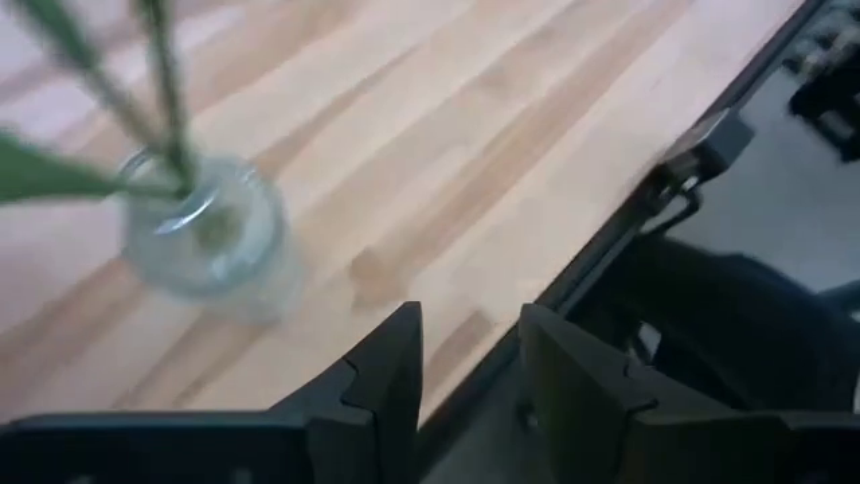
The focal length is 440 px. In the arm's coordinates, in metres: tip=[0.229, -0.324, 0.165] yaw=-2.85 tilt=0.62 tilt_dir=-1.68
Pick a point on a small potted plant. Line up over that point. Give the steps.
Small potted plant: at (207, 250)
Where the gripper would land: (380, 333)
Error right in the image ~ -0.080 m
Error up in the image ~ 0.029 m
Image right, in the arm's axes = (cos(yaw), sin(yaw)) = (cos(-2.85), sin(-2.85)) = (-0.958, -0.287)
Image up, in the arm's axes = (-sin(yaw), cos(yaw)) = (0.287, -0.958)
Move = error right * image right + error up * image up = -0.080 * (-0.958, -0.287) + 0.029 * (0.287, -0.958) = (0.085, -0.005) m
New position = tip + move = (0.229, -0.324) + (0.085, -0.005) = (0.314, -0.329) m
Length of the move = sqrt(0.085**2 + (-0.005)**2) = 0.085 m
Lined up before the move (within 0.02 m)? 0.085 >= 0.02, so no
